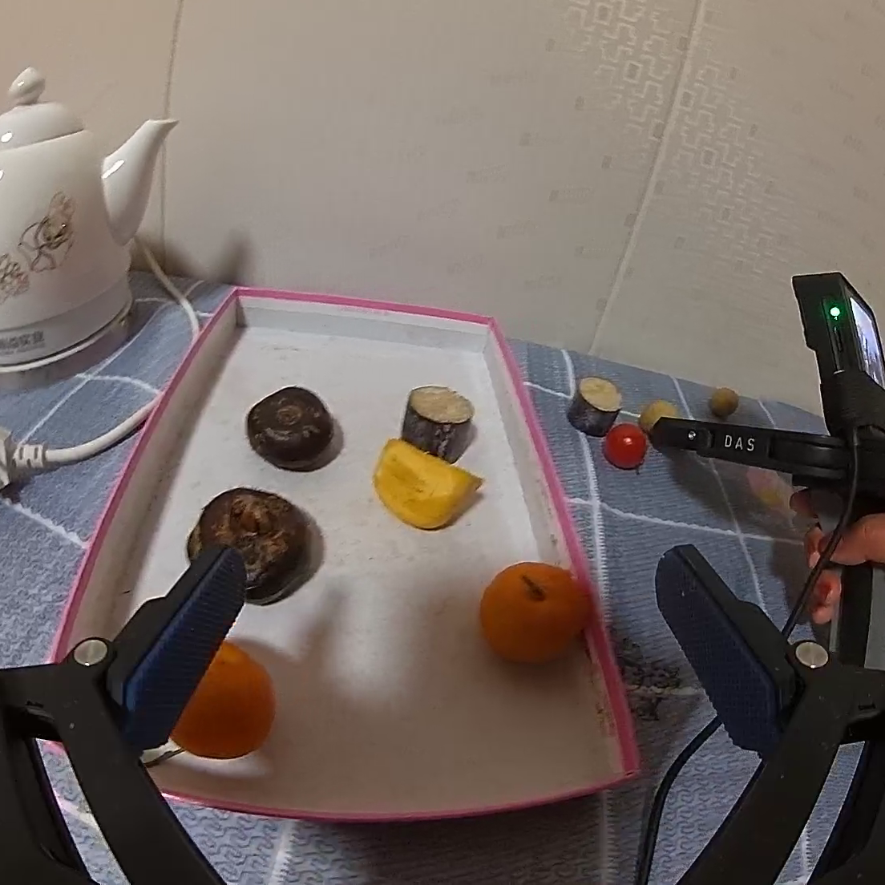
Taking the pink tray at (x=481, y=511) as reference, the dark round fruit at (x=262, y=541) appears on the left side in the photo.
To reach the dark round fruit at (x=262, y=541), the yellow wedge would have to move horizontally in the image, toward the left.
